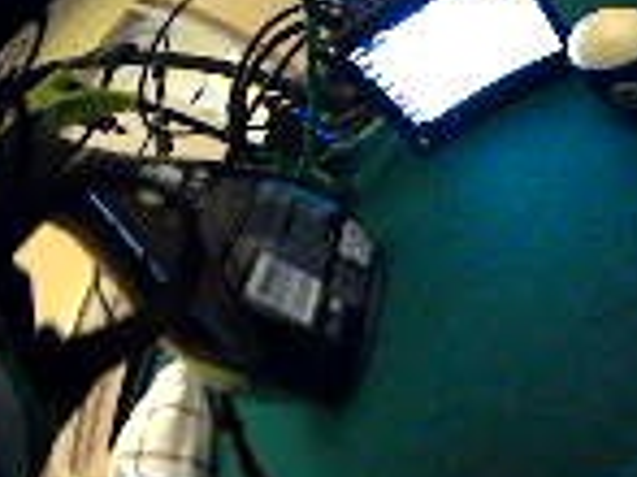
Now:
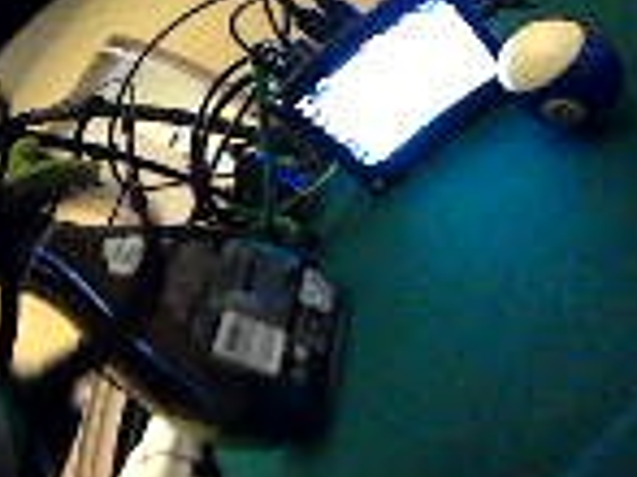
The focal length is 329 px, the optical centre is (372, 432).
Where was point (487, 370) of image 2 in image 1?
[540, 342]
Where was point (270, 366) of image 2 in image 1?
[304, 315]
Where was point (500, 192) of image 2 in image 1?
[558, 167]
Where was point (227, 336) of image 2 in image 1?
[261, 278]
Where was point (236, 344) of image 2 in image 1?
[270, 288]
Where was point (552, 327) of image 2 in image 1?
[610, 307]
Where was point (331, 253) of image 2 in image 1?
[367, 209]
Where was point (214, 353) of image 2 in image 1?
[246, 294]
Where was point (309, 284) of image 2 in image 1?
[349, 235]
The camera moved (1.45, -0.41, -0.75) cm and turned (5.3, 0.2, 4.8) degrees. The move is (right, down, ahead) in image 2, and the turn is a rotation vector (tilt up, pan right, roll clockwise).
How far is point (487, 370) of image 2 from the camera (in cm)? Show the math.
Same point in image 1: (540, 342)
Lens distortion: too large to triangulate
Depth ≈ 11.8 cm
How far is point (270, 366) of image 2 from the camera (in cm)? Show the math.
Same point in image 1: (304, 315)
Lens distortion: small
Corrected for the turn = (304, 315) rotated by (-5.3, -0.2, -4.8) degrees = (297, 354)
Parallax in x = 297 − 270 = 27 px
Pixels from centre = 297 − 372 = -75 px
Depth = (focal length × move right − pixels from centre × move ahead) ÷ parallax = (329 × 1.45 − (-75) × (-0.75)) ÷ 27 = (477.05 − 56.25) ÷ 27 = 420.8 ÷ 27 = 15.6 cm
